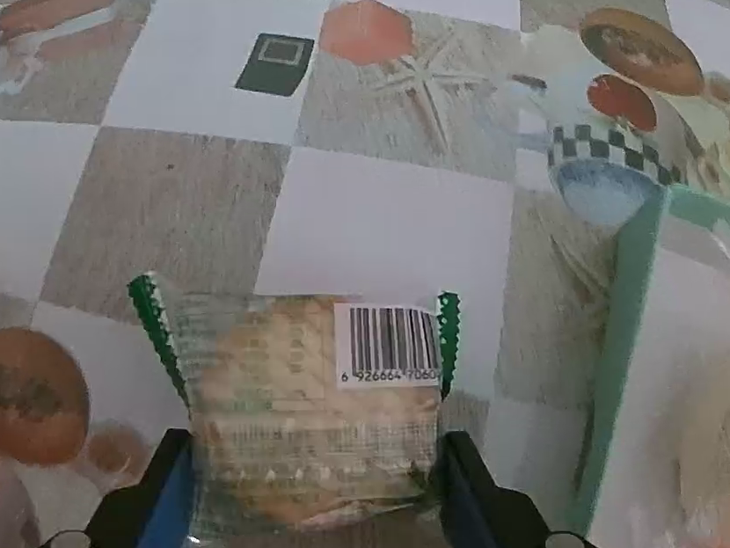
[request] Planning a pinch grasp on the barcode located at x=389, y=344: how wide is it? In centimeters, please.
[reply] I'd put it at 2.2 cm.
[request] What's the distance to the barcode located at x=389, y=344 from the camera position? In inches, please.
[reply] It's about 4.4 in away.
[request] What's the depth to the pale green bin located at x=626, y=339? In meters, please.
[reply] About 0.108 m.
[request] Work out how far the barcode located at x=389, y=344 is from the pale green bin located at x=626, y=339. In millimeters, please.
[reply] My estimate is 56 mm.
